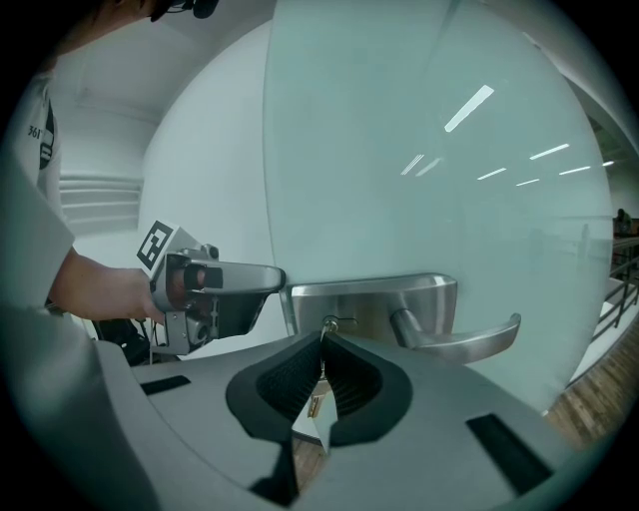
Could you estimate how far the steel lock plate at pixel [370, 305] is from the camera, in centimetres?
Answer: Roughly 14.0 centimetres from the viewpoint.
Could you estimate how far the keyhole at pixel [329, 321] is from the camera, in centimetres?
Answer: Roughly 14.6 centimetres from the viewpoint.
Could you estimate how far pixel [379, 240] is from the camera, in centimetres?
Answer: Roughly 14.1 centimetres from the viewpoint.
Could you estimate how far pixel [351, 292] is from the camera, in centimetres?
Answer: Roughly 14.1 centimetres from the viewpoint.
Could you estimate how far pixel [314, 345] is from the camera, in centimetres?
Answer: Roughly 8.8 centimetres from the viewpoint.
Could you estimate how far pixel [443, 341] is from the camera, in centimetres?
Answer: Roughly 8.3 centimetres from the viewpoint.
